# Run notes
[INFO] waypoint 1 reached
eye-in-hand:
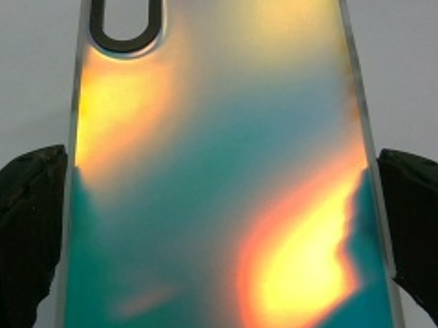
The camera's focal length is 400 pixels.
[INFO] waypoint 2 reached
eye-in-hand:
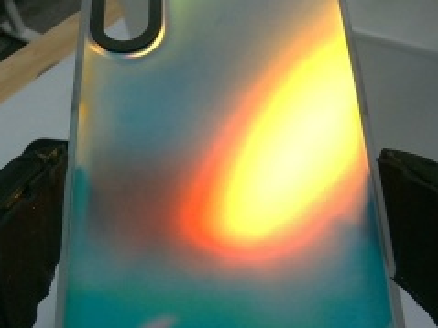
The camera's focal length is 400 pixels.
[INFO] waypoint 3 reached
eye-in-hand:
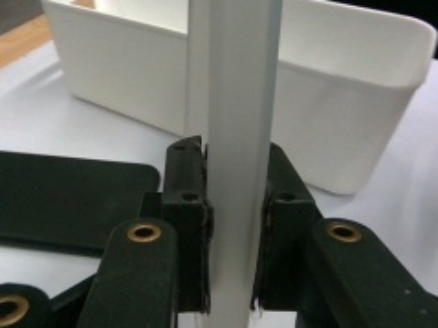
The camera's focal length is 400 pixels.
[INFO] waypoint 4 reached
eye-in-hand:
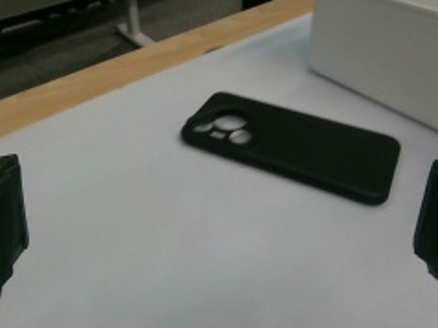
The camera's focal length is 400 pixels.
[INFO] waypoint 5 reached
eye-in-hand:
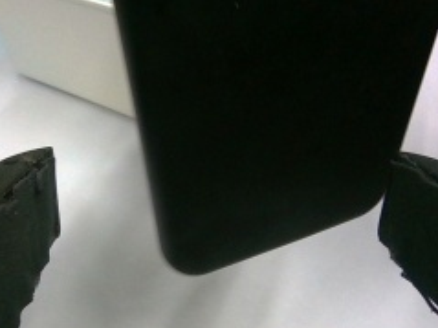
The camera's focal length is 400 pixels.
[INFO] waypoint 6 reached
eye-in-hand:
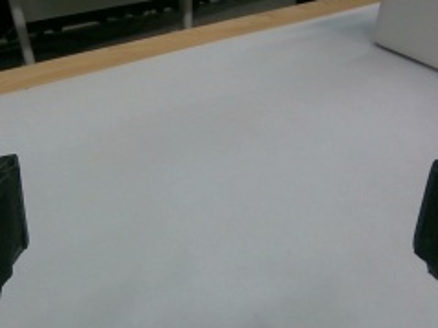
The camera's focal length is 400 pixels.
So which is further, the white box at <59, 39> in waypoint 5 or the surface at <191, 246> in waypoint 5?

Between the white box at <59, 39> in waypoint 5 and the surface at <191, 246> in waypoint 5, the greater distance from the camera belongs to the white box at <59, 39> in waypoint 5.

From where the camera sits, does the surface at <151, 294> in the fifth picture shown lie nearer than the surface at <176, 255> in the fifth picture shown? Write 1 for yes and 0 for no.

0

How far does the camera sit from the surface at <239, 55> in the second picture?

The depth at the surface at <239, 55> in the second picture is 8.8 centimetres.

